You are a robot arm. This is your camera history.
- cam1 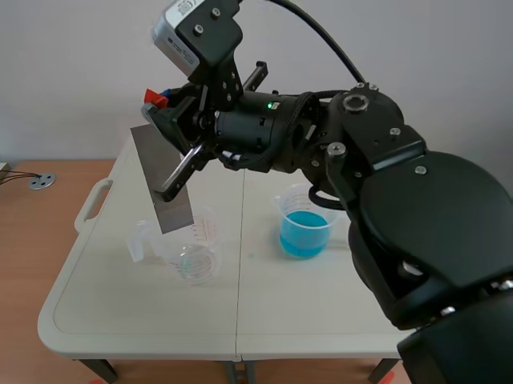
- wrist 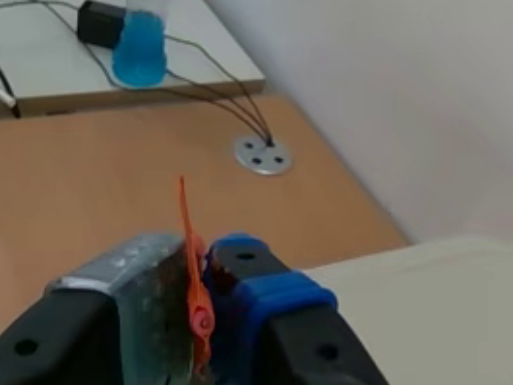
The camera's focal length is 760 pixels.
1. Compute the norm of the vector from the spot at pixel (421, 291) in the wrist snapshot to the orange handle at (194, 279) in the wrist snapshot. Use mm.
406
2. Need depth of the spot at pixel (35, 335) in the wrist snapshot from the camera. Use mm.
91
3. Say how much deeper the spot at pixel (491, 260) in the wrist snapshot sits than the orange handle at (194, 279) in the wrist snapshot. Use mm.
426
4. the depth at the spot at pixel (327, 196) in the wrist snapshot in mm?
945
